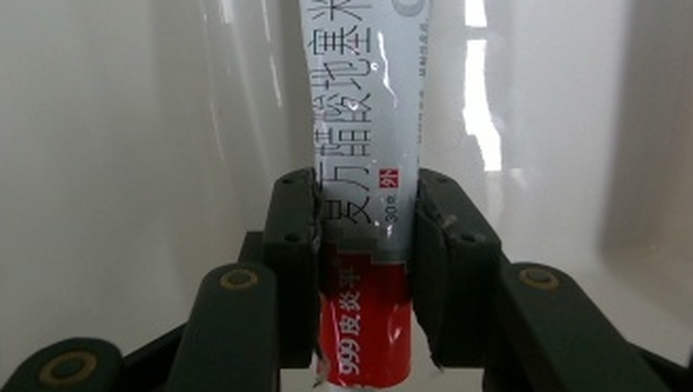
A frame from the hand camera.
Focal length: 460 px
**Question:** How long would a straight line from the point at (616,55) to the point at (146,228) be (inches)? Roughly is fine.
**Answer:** 7in

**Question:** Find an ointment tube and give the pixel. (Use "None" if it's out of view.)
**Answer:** (365,247)

